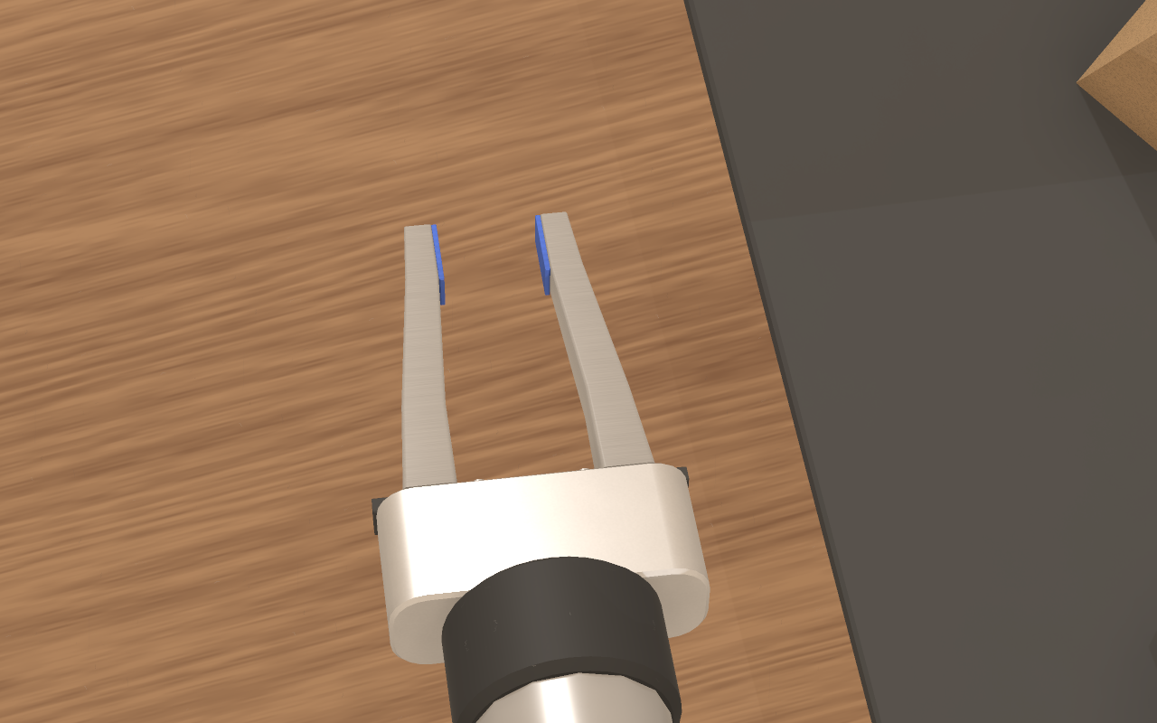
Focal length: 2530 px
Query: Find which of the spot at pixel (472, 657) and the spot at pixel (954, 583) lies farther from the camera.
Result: The spot at pixel (954, 583)
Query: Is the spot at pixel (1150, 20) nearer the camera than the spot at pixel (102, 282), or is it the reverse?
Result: The spot at pixel (1150, 20)
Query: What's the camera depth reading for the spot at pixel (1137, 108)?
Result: Approx. 104.7 centimetres
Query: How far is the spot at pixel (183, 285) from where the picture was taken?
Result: Approx. 177.0 centimetres
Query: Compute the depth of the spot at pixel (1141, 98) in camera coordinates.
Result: Approx. 102.8 centimetres
